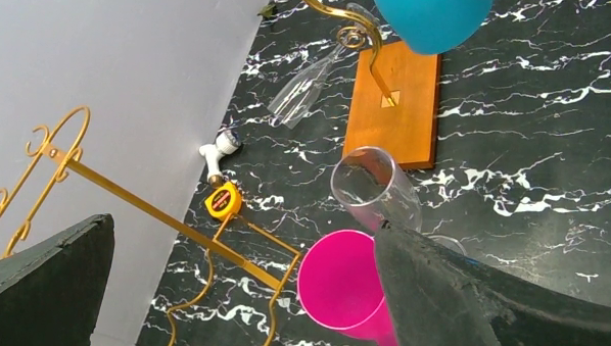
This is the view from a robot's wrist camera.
Give me the depth of the surface at [323, 18]. (Unit: millimeters) Reply in plain English.

Somewhere near 834 mm.

Give me the depth of the surface at [210, 58]. (Unit: millimeters) Reply in plain English.

Somewhere near 829 mm.

Give me the depth of the surface at [79, 269]. (Unit: millimeters) Reply in plain English.

Somewhere near 113 mm.

Give me the depth of the surface at [407, 131]. (Unit: millimeters) Reply in plain English.

Somewhere near 592 mm.

